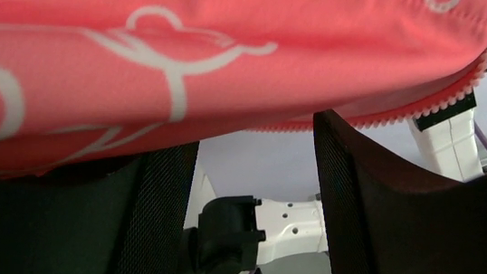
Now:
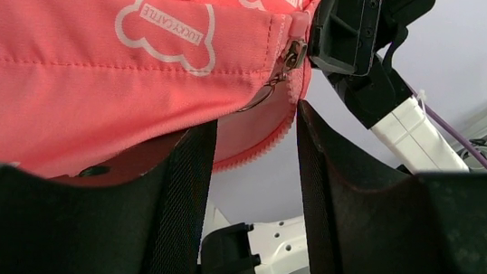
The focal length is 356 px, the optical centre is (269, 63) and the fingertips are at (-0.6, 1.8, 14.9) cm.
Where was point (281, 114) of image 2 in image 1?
[456, 79]
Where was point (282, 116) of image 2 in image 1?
[453, 81]
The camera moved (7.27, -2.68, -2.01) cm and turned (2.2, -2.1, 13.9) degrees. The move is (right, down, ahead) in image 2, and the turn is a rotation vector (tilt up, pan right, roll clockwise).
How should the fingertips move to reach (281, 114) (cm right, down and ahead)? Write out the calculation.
Same point in image 1: (456, 79)
Lens distortion: small
Corrected for the turn = (456, 79) rotated by (-2.2, 2.1, -13.9) degrees = (473, 45)
Shift in x = 473 − 281 = 192 px
Pixels from centre = 473 − 269 = 204 px
Depth = (focal length × move right − pixels from centre × move ahead) / shift = (356 × 7.27 − 204 × (-2.01)) / 192 = (2588.12 − (-410.04)) / 192 = 2998.16 / 192 = 15.6 cm
Right of the camera = (x − centre x) × depth / focal length = (281 − 269) × 15.6 / 356 = 0.5 cm
Down from the camera = (y − centre y) × depth / focal length = (114 − 63) × 15.6 / 356 = 2.2 cm
Offset = (right, down, depth) − fingertips = (0.5, 2.2, 15.6) − (-0.6, 1.8, 14.9) = (1.1, 0.4, 0.7) cm
Between the fingers? yes
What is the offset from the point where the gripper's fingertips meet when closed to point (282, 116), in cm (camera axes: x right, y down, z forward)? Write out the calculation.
Same point in image 1: (453, 81)
Lens distortion: small
Corrected for the turn = (453, 81) rotated by (-2.2, 2.1, -13.9) degrees = (470, 48)
Shift in x = 470 − 282 = 188 px
Pixels from centre = 470 − 269 = 201 px
Depth = (focal length × move right − pixels from centre × move ahead) / shift = (356 × 7.27 − 201 × (-2.01)) / 188 = (2588.12 − (-404.01)) / 188 = 2992.13 / 188 = 15.9 cm
Right of the camera = (x − centre x) × depth / focal length = (282 − 269) × 15.9 / 356 = 0.6 cm
Down from the camera = (y − centre y) × depth / focal length = (116 − 63) × 15.9 / 356 = 2.4 cm
Offset = (right, down, depth) − fingertips = (0.6, 2.4, 15.9) − (-0.6, 1.8, 14.9) = (1.2, 0.6, 1.0) cm
Between the fingers? maybe
